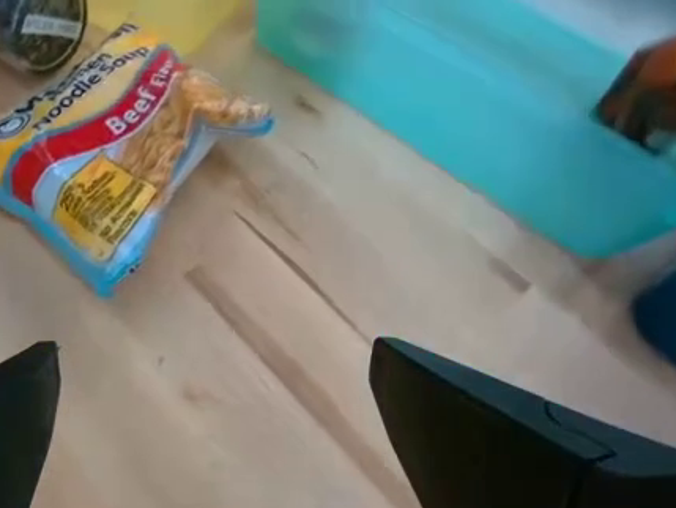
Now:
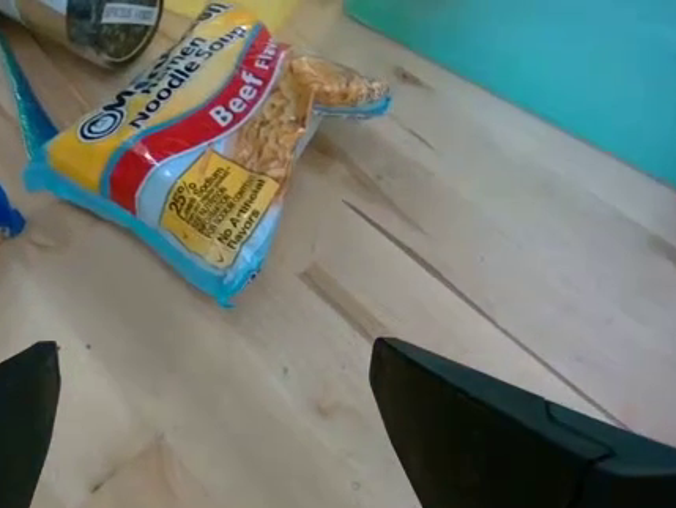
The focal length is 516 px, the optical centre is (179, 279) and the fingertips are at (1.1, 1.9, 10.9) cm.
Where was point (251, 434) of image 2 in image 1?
[125, 416]
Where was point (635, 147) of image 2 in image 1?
[486, 181]
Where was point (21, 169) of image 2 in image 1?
out of view
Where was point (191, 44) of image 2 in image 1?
[97, 59]
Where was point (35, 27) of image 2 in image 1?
out of view
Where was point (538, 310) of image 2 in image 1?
[392, 317]
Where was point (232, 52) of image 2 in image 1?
[132, 69]
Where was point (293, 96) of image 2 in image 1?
[179, 111]
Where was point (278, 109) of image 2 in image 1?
[165, 123]
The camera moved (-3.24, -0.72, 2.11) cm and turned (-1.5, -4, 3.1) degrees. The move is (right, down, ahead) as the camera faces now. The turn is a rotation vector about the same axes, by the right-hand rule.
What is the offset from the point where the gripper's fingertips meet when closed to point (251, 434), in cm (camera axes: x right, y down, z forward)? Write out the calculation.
In image 1: (125, 416)
Lens distortion: small
Corrected for the turn = (125, 416) rotated by (1.5, 4, -3.1) degrees = (168, 403)
Disparity in x = 168 - 251 = -83 px
Pixels from centre = 168 - 179 = -11 px
Depth = (focal length * move right - pixels from centre * move ahead) / disparity = (516 * (-3.24) - (-11) * 2.11) / (-83) = (-1671.84 - (-23.21)) / (-83) = -1648.63 / (-83) = 19.9 cm
Right of the camera = (x - centre x) * depth / focal length = (251 - 179) * 19.9 / 516 = 2.8 cm
Down from the camera = (y - centre y) * depth / focal length = (434 - 279) * 19.9 / 516 = 6.0 cm
Offset = (right, down, depth) - fingertips = (2.8, 6.0, 19.9) - (1.1, 1.9, 10.9) = (1.7, 4.1, 9.0) cm
Would the fingertips close on that exact spot? no
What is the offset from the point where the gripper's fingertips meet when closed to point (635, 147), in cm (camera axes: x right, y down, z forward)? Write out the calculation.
In image 1: (486, 181)
Lens distortion: small
Corrected for the turn = (486, 181) rotated by (1.5, 4, -3.1) degrees = (532, 144)
Disparity in x = 532 - 635 = -103 px
Pixels from centre = 532 - 179 = 353 px
Depth = (focal length * move right - pixels from centre * move ahead) / disparity = (516 * (-3.24) - 353 * 2.11) / (-103) = (-1671.84 - 744.83) / (-103) = -2416.67 / (-103) = 23.5 cm
Right of the camera ~ 21.1 cm
Down from the camera ~ -6.1 cm
Offset = (right, down, depth) - fingertips = (21.1, -6.1, 23.5) - (1.1, 1.9, 10.9) = (20.0, -8.0, 12.6) cm
Would the fingertips close on that exact spot? no
